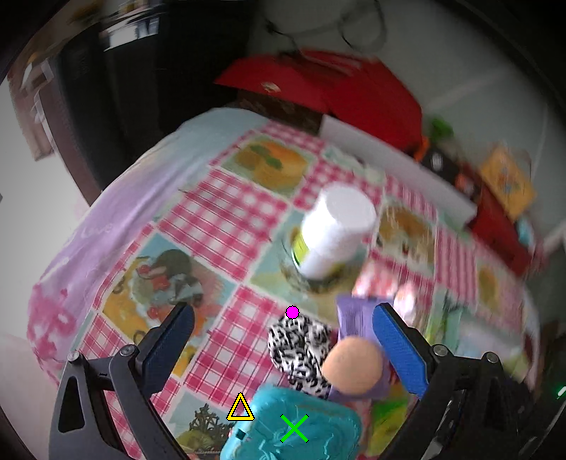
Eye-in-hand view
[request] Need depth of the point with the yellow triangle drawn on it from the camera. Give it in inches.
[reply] 6.2 inches
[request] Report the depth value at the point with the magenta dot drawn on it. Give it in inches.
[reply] 8.3 inches
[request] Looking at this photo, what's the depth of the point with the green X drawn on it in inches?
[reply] 3.6 inches
